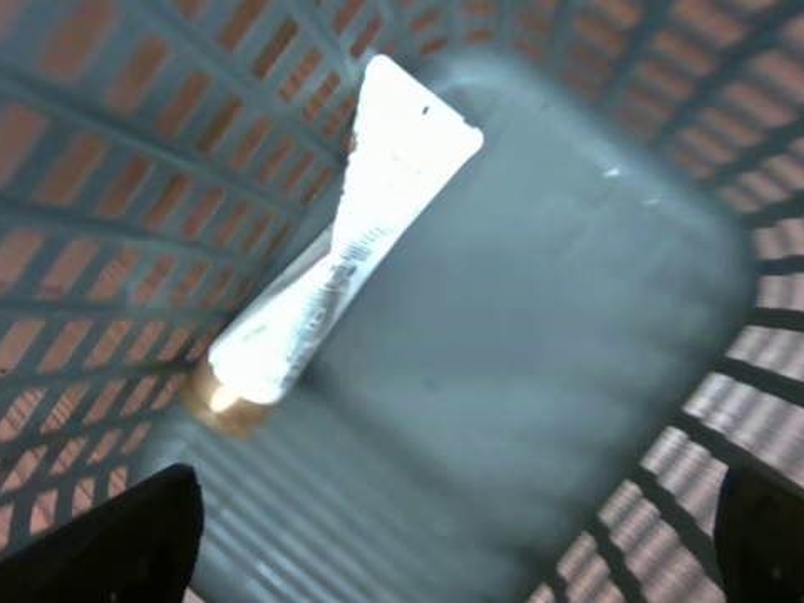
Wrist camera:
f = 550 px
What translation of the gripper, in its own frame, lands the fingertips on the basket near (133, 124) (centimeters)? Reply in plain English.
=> Move the gripper 10.5 centimetres to the left, 4.7 centimetres up and 11.6 centimetres forward.
